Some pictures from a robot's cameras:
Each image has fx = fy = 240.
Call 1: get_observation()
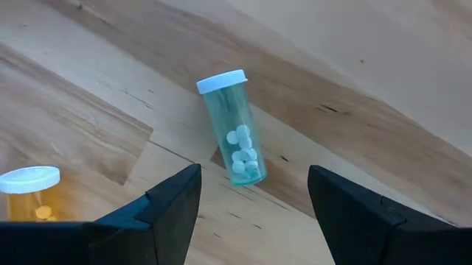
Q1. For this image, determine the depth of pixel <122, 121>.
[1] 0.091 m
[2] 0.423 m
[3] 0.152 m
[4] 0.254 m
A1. 3

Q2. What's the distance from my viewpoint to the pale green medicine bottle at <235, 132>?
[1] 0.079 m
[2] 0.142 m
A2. 2

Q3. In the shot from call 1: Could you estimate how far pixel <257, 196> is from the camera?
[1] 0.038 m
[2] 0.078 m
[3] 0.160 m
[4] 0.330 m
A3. 3

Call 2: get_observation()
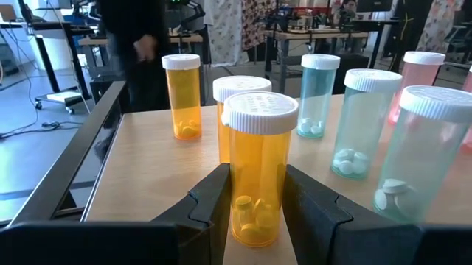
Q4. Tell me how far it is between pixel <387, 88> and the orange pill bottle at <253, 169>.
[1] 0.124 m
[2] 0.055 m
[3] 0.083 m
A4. 3

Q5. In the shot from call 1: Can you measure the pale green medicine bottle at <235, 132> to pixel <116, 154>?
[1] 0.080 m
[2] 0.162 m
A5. 1

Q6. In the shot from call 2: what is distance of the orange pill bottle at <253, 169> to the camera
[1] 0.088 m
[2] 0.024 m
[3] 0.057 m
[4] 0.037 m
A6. 1

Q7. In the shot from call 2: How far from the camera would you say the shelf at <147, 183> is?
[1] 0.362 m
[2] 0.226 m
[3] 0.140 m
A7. 3

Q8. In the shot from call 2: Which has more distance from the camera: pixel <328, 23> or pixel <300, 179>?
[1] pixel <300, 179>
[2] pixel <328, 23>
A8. 2

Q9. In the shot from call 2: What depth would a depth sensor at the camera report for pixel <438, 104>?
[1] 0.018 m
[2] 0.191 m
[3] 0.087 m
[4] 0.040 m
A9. 3

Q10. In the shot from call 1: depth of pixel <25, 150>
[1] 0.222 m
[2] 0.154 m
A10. 2

